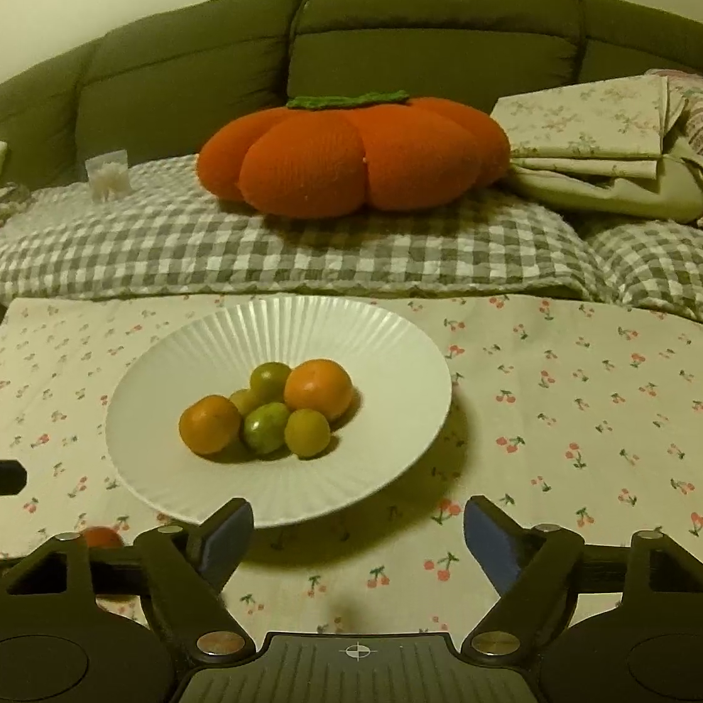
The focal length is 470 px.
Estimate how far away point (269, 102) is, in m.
0.833
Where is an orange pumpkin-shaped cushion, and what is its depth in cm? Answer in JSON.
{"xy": [388, 153], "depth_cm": 39.0}
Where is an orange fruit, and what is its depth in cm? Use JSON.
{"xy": [318, 386], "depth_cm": 27.6}
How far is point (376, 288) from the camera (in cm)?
41.2
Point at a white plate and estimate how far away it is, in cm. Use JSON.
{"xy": [398, 371], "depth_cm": 29.7}
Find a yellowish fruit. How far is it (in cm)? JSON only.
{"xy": [308, 431], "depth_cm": 25.9}
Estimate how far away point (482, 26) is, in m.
0.663
